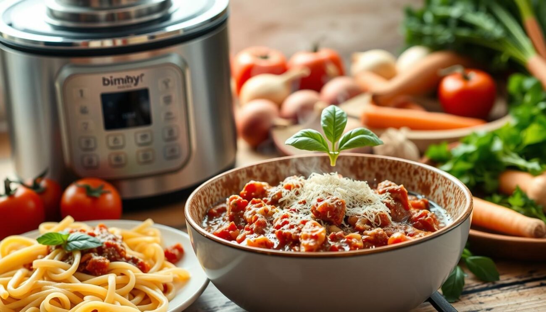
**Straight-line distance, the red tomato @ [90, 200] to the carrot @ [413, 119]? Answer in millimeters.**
Roughly 400 mm in a straight line.

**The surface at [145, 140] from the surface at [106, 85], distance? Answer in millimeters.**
They're about 67 mm apart.

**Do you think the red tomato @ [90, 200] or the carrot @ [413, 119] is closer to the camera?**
The red tomato is closer to the camera.

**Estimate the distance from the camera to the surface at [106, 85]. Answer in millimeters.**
That's 955 mm.

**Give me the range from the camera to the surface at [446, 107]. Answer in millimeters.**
1226 mm from the camera.

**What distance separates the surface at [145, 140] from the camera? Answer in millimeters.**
Looks like 984 mm.

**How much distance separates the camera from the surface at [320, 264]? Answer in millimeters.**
Depth: 684 mm.

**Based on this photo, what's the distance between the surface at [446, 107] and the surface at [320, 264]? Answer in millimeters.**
Around 584 mm.

